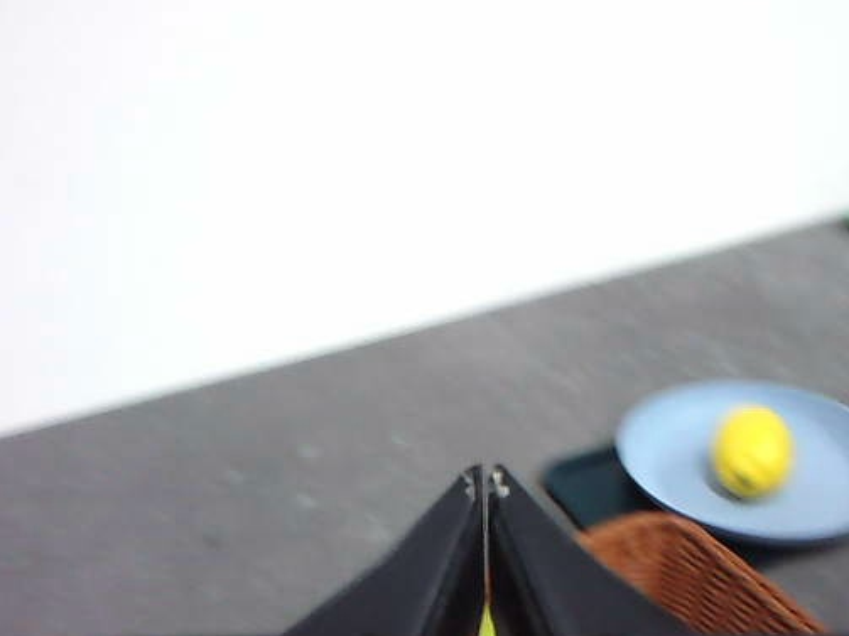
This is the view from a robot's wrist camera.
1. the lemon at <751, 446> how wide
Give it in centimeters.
5.5 centimeters or so.
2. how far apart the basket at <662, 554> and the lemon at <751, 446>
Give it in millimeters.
About 133 millimeters apart.
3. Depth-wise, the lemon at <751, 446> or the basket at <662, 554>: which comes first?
That's the basket.
